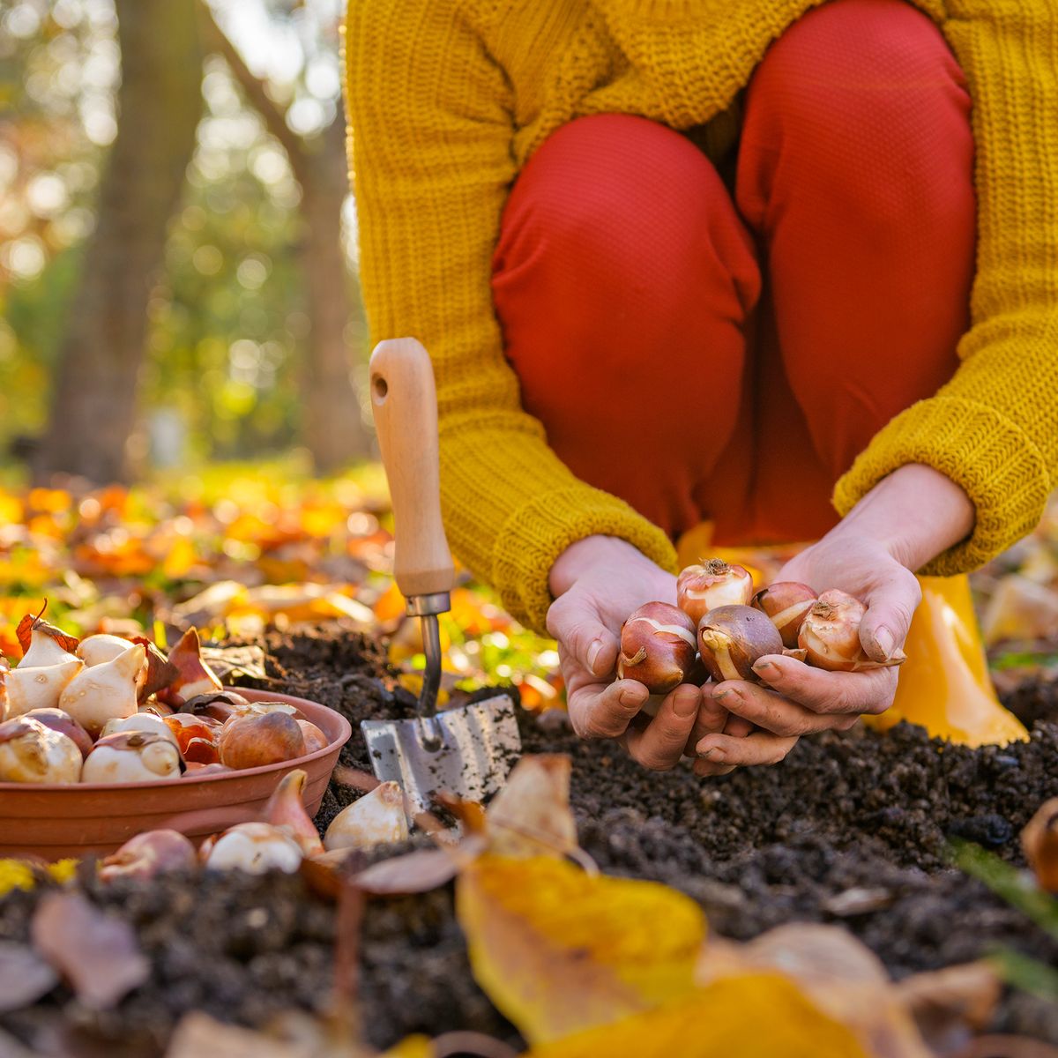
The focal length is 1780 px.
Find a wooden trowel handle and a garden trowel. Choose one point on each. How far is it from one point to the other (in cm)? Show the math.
Wooden trowel handle: pixel (411, 462), depth ≈ 87.2 cm
Garden trowel: pixel (428, 587), depth ≈ 87.6 cm
Difference across the image ≈ 6.2 cm
Depth difference = 87.6 - 87.2 = 0.4 cm
Distance = sqrt(difference across the image^2 + depth difference^2) = sqrt(6.2^2 + 0.4^2) = 6.2 cm
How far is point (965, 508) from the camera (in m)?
0.87
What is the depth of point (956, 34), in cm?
94.5
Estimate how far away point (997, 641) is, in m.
1.25
